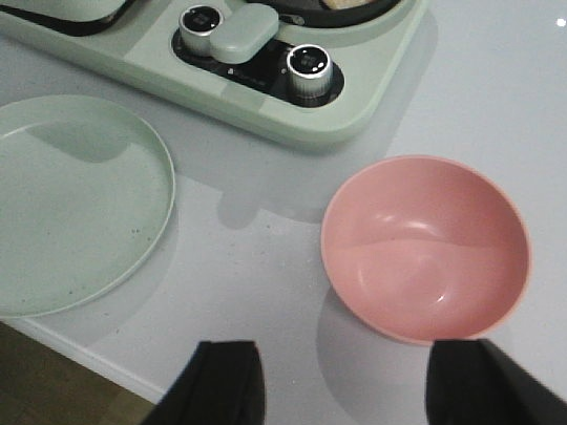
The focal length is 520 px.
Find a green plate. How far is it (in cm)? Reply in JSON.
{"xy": [87, 173], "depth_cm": 40.2}
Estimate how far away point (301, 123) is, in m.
0.365
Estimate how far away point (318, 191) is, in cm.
41.2
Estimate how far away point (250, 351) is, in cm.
10.7
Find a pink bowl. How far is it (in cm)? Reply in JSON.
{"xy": [425, 247], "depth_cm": 38.1}
